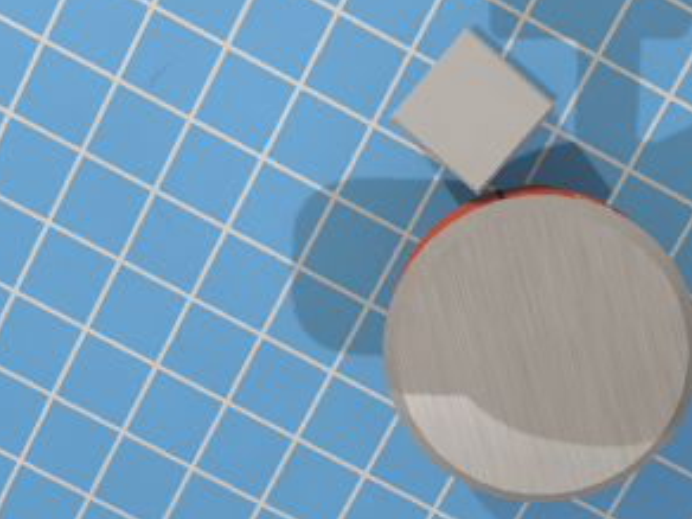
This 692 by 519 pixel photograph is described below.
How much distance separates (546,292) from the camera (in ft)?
0.866

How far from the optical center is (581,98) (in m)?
0.288

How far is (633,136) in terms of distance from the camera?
0.288m

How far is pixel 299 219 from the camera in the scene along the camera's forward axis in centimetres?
30.3

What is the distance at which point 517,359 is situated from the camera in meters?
0.268

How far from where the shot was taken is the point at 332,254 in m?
0.304

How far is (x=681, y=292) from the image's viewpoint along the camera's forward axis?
0.858 feet
